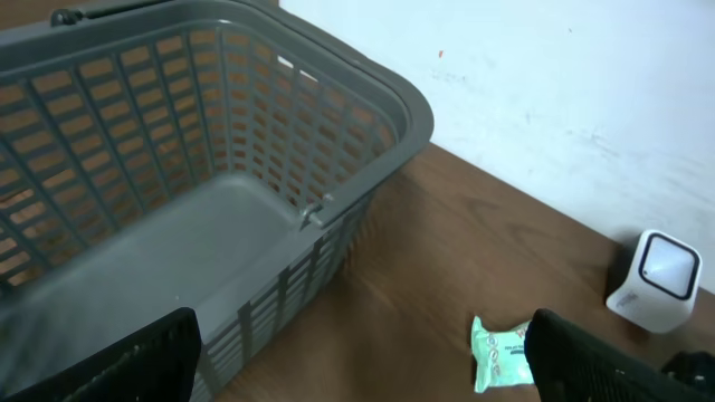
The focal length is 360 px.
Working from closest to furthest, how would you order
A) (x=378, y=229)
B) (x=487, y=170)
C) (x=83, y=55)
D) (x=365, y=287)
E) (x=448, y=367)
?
1. (x=83, y=55)
2. (x=448, y=367)
3. (x=365, y=287)
4. (x=378, y=229)
5. (x=487, y=170)

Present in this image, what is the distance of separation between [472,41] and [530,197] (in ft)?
0.970

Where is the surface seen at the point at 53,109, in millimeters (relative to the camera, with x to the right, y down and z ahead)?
(-273, -82, 318)

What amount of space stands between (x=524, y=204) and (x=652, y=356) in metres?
0.283

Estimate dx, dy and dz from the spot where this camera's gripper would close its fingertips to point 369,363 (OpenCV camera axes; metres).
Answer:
(0.012, 0.160, 0.338)

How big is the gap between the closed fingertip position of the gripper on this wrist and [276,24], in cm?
34.9

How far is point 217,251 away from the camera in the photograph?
46.1cm

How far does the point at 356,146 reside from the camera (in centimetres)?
37.2

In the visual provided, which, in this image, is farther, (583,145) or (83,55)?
(583,145)

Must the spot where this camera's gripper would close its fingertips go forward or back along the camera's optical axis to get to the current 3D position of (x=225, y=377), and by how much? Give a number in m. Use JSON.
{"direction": "forward", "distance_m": 0.249}

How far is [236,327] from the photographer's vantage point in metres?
0.247

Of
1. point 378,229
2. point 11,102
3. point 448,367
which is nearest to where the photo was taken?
point 11,102

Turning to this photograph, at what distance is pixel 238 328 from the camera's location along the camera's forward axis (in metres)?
0.255

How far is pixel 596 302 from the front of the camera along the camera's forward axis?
545 mm

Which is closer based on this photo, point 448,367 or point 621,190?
point 448,367

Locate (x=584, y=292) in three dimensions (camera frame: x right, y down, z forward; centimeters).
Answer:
(34.6, 13.9, 55.4)

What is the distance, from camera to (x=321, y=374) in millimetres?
417

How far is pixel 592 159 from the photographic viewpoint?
0.574 metres

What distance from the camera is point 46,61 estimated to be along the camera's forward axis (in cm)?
29.7

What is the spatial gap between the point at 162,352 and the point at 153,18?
1.222 ft

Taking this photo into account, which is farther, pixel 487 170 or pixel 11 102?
pixel 487 170

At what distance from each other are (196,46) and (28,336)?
1.133 feet

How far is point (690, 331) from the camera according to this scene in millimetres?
543

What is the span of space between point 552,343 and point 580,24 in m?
0.544

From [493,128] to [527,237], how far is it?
196 mm

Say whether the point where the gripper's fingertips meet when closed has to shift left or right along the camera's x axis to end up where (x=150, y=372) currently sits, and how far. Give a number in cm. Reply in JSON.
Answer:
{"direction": "left", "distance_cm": 4.3}

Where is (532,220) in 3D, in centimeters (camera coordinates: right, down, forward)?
(30.0, 3.2, 63.0)
